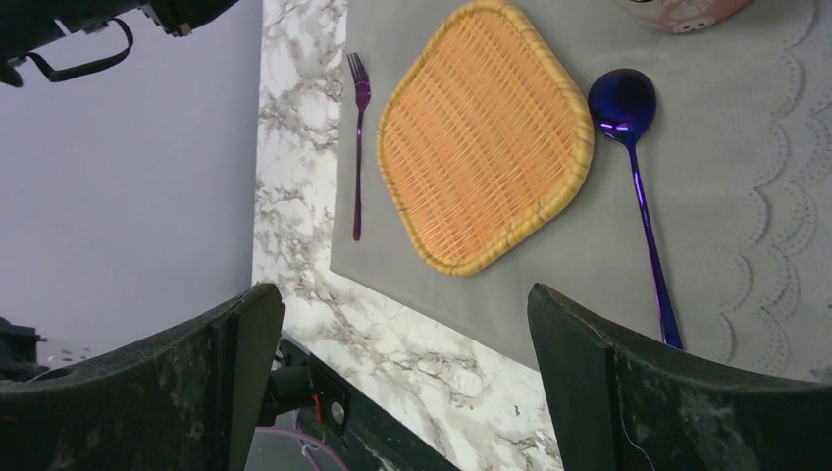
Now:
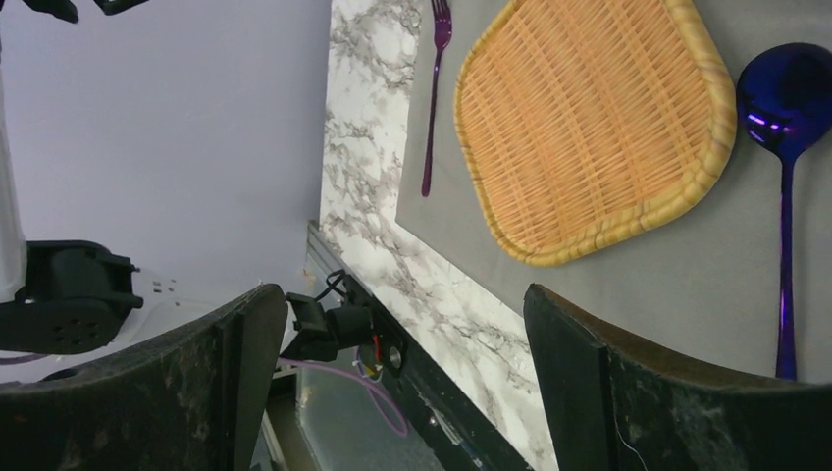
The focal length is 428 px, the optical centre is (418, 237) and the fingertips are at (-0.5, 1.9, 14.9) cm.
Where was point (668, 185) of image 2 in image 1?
[555, 182]
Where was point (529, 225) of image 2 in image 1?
[452, 242]
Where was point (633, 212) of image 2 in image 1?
[533, 209]
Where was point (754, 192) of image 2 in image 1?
[616, 177]
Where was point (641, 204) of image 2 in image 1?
[538, 201]
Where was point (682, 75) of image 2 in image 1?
[550, 97]
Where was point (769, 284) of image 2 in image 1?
[640, 247]
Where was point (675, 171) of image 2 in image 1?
[558, 170]
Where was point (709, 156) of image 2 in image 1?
[579, 152]
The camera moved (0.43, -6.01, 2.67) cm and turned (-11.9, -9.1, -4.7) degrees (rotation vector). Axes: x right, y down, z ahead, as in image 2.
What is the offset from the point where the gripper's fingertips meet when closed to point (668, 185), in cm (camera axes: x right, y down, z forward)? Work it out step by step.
Same point in image 1: (555, 182)
Lens distortion: small
Corrected for the turn = (555, 182) rotated by (11.9, 9.1, 4.7) degrees = (653, 96)
Parallax in y = 96 - 185 = -89 px
Pixels from centre = 96 - 237 = -141 px
Depth = (focal length · move down - pixels from centre · move ahead) / parallax = (428 · (-6.01) - (-141) · 2.67) / (-89) = (-2572.28 - (-376.47)) / (-89) = -2195.81 / (-89) = 24.7 cm
Right of the camera ≈ 14.7 cm
Down from the camera ≈ -3.0 cm
Offset = (right, down, depth) - fingertips = (14.7, -3.0, 24.7) - (-0.5, 1.9, 14.9) = (15.2, -4.9, 9.8) cm
Is that point where the fingertips would close? no
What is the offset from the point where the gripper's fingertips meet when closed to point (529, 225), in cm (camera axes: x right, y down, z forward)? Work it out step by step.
Same point in image 1: (452, 242)
Lens distortion: small
Corrected for the turn = (452, 242) rotated by (11.9, 9.1, 4.7) degrees = (527, 157)
Parallax in y = 157 - 225 = -68 px
Pixels from centre = 157 - 237 = -80 px
Depth = (focal length · move down - pixels from centre · move ahead) / parallax = (428 · (-6.01) - (-80) · 2.67) / (-68) = (-2572.28 - (-213.6)) / (-68) = -2358.68 / (-68) = 34.7 cm
Right of the camera = (x - centre x) · depth / focal length = (529 - 418) · 34.7 / 428 = 9.0 cm
Down from the camera = (y - centre y) · depth / focal length = (225 - 237) · 34.7 / 428 = -1.0 cm
Offset = (right, down, depth) - fingertips = (9.0, -1.0, 34.7) - (-0.5, 1.9, 14.9) = (9.5, -2.9, 19.8) cm
Is that point where the fingertips would close? no
